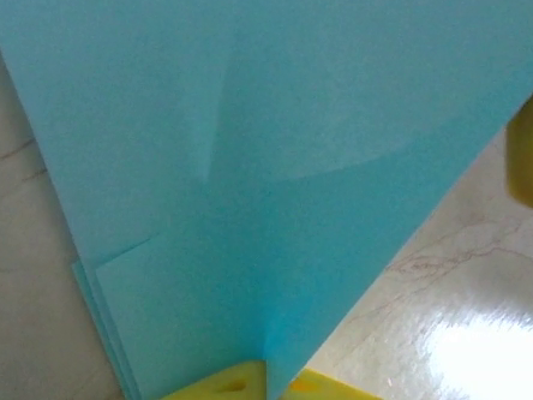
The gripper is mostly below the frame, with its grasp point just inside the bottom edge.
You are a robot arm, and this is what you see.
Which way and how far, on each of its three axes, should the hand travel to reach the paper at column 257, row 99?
left 0.2 cm, up 5.1 cm, forward 2.6 cm
